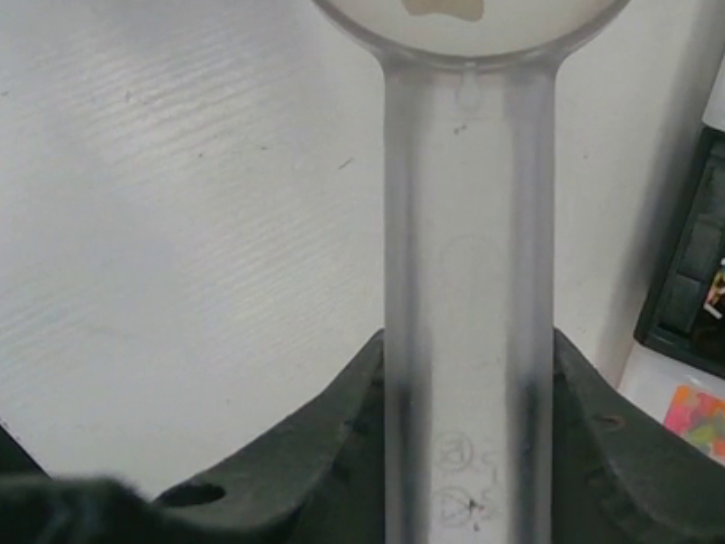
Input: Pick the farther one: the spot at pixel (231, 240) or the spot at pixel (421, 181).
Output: the spot at pixel (231, 240)
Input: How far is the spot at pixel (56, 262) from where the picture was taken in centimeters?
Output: 30.8 cm
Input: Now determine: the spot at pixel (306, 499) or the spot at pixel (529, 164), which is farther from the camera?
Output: the spot at pixel (529, 164)
